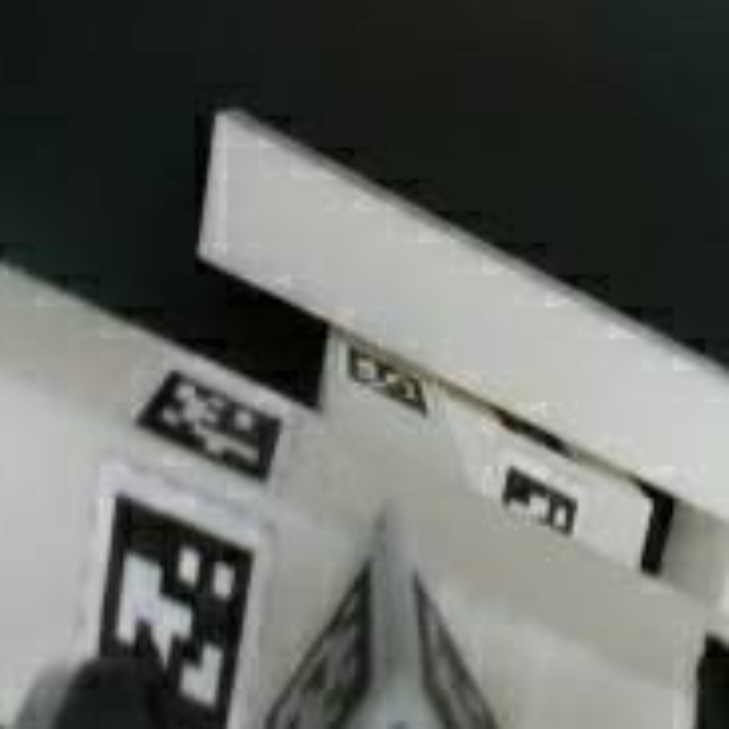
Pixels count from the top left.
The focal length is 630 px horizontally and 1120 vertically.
What depth does the camera see the surface at <233, 503> at (millimetres)? -> About 91mm.
Could you check if the surface at <229, 292> is closer to the camera than 99mm? (Y/N) -> N.
For my depth test, please say which of the surface at <631, 404> and the surface at <412, 460> is the farther object. -> The surface at <631, 404>.
Camera distance of the surface at <165, 543> (millimetres)? -> About 91mm.
Give me the range from the camera to the surface at <185, 133>. (in millimetres) -> About 182mm.
